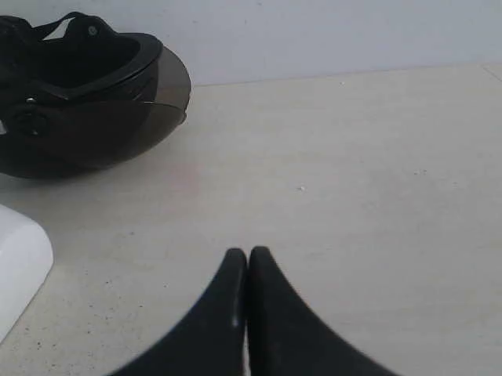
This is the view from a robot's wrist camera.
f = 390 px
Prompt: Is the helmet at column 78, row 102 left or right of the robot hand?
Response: Left

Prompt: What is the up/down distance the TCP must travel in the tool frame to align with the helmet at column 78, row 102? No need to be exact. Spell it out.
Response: One centimetre up

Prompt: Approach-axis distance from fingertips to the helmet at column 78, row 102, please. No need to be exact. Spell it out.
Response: Twenty-five centimetres

